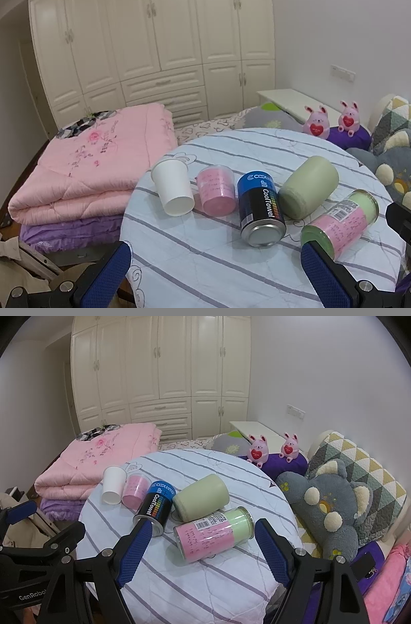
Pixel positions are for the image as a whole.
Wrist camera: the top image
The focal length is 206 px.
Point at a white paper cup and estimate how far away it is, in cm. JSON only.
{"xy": [173, 187], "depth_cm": 33.0}
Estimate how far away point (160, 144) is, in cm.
97.2
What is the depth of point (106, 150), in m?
0.901
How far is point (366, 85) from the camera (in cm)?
92.8
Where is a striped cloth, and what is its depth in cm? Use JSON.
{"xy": [219, 297], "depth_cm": 23.2}
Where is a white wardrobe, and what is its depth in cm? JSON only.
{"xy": [152, 36], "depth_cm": 141.2}
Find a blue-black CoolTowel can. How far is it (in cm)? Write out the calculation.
Location: (261, 209)
Opposite edges: (238, 210), (279, 206)
Apparent size = sqrt((279 - 238)^2 + (210 - 206)^2) = 41 px
Real size ≈ 5.8 cm
Distance = focal length * real size / apparent size = 206 * 5.8 / 41 = 29.1 cm
